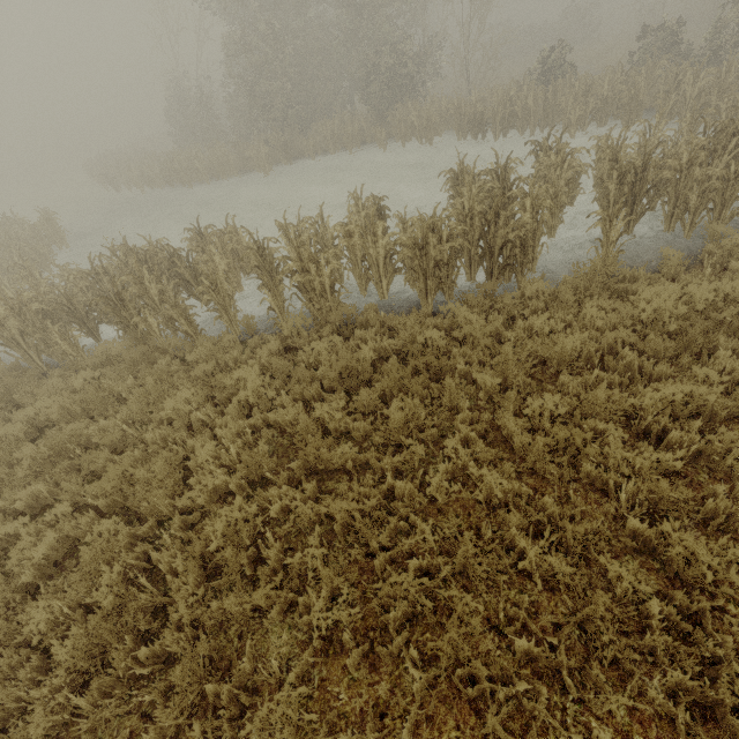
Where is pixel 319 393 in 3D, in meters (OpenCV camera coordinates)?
(-0.86, 0.41, 6.35)

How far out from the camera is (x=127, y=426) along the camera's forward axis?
21.6 feet

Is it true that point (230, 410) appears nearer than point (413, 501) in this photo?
No

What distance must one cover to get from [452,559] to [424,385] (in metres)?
2.63

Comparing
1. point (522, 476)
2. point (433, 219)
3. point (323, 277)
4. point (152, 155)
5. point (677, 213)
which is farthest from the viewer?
point (152, 155)

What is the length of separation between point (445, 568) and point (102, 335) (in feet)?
36.4

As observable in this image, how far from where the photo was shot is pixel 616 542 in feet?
12.7

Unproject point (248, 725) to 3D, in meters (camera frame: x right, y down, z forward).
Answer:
(-0.95, 2.81, 2.92)

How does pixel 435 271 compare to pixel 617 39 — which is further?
pixel 617 39

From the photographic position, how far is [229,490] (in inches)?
211

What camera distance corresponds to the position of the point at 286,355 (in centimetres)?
743

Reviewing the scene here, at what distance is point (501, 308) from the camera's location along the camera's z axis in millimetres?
6910

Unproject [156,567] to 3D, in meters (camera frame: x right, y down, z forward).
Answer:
(-2.72, 2.53, 4.72)

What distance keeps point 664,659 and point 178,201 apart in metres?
26.2

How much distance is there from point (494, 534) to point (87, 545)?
5.50 meters

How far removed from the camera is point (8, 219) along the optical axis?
18578 millimetres

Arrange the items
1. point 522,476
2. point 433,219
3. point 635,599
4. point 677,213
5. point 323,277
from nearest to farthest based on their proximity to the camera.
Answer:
1. point 635,599
2. point 522,476
3. point 433,219
4. point 323,277
5. point 677,213

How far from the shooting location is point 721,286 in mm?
5695

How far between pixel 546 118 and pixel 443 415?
55.3 feet

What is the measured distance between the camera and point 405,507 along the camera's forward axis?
4.50 m

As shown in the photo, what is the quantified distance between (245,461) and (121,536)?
175cm

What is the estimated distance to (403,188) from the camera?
14977mm

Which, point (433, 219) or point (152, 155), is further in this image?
point (152, 155)
